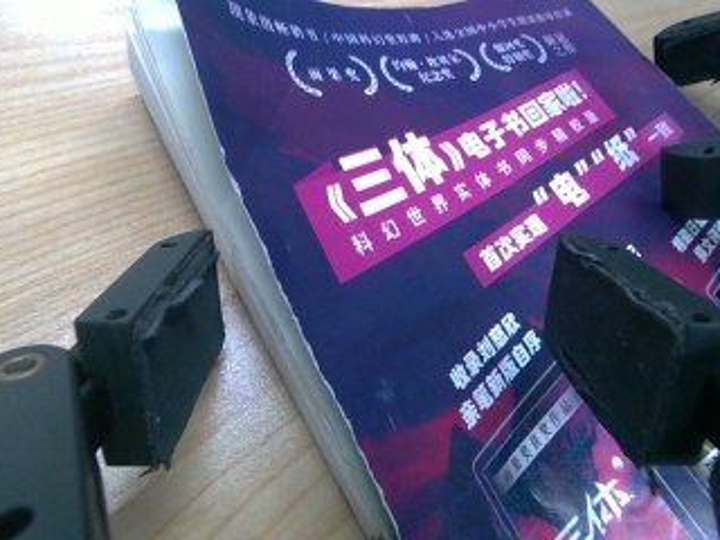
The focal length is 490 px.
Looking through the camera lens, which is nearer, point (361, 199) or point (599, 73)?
point (361, 199)

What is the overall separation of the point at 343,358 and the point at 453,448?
0.03 metres

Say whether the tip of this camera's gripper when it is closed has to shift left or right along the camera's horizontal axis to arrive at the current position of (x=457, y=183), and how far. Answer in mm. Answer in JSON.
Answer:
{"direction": "right", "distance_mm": 23}

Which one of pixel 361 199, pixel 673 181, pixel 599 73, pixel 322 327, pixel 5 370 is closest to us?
pixel 5 370

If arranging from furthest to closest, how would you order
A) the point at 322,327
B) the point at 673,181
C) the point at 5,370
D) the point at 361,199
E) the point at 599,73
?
the point at 599,73
the point at 673,181
the point at 361,199
the point at 322,327
the point at 5,370

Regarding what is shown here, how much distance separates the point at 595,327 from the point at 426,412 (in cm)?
3.6

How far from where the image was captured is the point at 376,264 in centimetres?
10.9

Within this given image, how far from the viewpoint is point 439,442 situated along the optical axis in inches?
3.80

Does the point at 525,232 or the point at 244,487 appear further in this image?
the point at 525,232

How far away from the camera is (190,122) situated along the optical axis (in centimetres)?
10.6

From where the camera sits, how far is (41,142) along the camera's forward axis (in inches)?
4.72

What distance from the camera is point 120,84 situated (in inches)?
5.27

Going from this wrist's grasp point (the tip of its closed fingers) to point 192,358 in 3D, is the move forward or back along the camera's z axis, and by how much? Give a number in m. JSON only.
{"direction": "back", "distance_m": 0.026}

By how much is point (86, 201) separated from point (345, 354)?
0.242 feet

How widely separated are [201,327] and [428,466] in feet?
0.16

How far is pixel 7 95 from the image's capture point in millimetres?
124

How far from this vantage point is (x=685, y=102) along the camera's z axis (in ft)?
0.61

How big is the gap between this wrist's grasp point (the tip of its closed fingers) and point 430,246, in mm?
18

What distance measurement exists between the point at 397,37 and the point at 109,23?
0.09 metres

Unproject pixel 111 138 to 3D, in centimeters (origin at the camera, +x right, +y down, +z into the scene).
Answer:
(-6.5, -3.4, 12.5)

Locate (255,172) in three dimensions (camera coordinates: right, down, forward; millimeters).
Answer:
(-22, -21, 102)

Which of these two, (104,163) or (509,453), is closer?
(509,453)

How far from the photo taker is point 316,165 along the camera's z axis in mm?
113

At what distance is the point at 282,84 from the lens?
119 millimetres

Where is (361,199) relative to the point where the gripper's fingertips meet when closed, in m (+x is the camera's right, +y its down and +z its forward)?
(-0.003, -0.012, 0.008)

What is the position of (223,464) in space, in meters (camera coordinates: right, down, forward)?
(-0.028, 0.039, 0.098)
